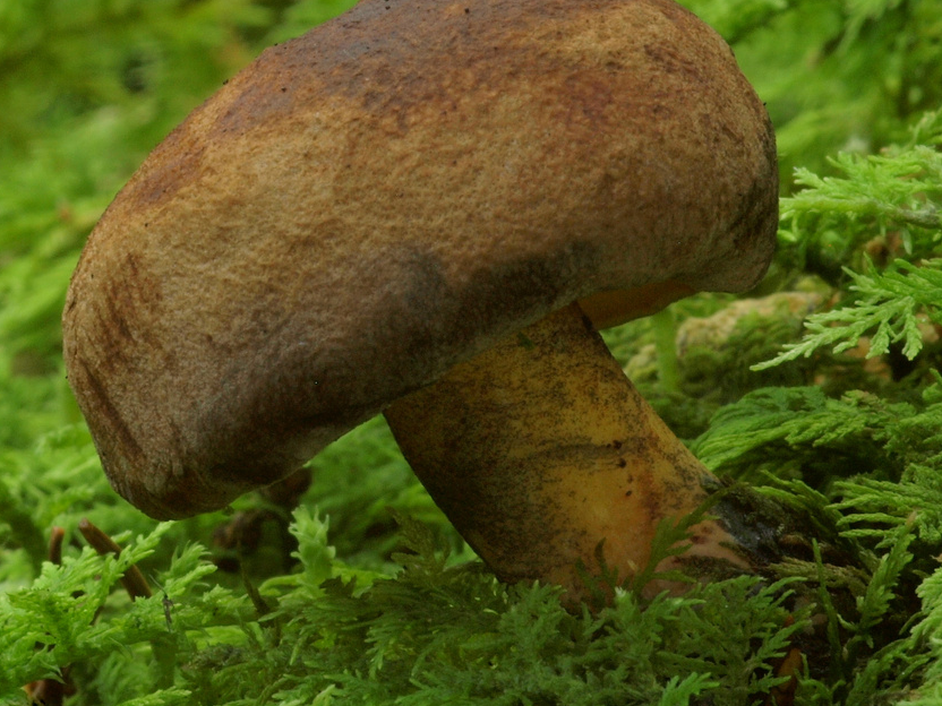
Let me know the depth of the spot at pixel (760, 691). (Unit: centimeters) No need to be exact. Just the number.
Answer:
19
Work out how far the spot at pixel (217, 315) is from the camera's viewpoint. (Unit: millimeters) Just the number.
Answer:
180
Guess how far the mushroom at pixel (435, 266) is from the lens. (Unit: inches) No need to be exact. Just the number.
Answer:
7
